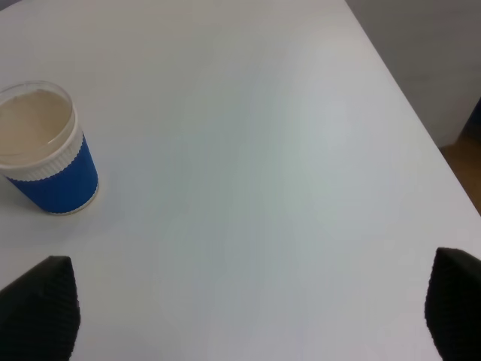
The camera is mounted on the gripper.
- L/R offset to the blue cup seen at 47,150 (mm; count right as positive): -144
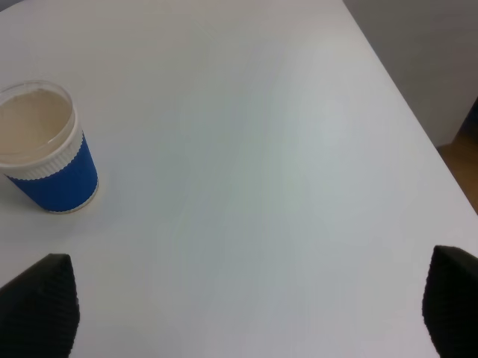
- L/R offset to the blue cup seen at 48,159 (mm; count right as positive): -144
